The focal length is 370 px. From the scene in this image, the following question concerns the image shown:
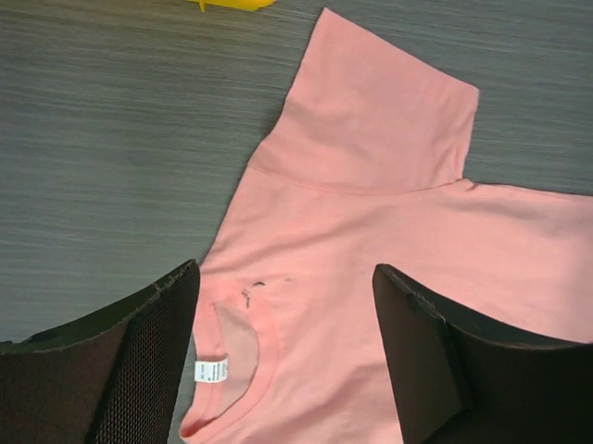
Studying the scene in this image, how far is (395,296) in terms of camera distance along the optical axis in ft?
0.387

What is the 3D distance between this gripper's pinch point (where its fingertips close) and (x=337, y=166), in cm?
22.7

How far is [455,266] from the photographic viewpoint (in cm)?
39.9

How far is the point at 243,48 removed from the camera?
32.8 cm

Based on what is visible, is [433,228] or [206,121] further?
[433,228]

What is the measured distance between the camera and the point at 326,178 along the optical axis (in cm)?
36.0

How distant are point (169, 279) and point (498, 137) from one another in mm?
378

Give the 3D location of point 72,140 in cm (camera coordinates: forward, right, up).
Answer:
(32.2, -20.1, 7.5)

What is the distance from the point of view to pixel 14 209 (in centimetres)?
32.6

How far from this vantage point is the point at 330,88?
13.54 inches

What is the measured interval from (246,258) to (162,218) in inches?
3.49

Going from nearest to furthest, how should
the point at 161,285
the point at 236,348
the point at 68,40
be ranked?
1. the point at 161,285
2. the point at 68,40
3. the point at 236,348

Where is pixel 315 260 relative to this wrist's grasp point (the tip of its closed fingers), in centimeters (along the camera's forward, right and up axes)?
(22.5, 2.2, -1.9)

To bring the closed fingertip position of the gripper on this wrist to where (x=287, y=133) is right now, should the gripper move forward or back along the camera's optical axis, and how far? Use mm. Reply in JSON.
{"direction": "forward", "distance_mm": 197}

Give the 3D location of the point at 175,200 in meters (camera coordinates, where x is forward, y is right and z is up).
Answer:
(0.344, -0.115, 0.023)

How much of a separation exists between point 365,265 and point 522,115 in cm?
22.7

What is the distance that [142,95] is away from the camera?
323mm

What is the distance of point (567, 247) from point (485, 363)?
446 mm

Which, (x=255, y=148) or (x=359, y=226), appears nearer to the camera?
(x=255, y=148)

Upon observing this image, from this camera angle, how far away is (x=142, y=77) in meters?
0.320

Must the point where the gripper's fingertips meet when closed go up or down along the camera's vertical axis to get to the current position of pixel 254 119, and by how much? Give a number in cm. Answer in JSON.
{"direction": "up", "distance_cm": 11.6}

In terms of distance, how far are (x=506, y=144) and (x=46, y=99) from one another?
444 millimetres

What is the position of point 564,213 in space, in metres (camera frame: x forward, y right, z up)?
(0.405, 0.301, 0.012)

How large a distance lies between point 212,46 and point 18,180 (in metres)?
0.212

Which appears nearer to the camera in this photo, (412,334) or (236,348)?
(412,334)

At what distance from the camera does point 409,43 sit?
13.69 inches

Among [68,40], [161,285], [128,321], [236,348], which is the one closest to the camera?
[128,321]
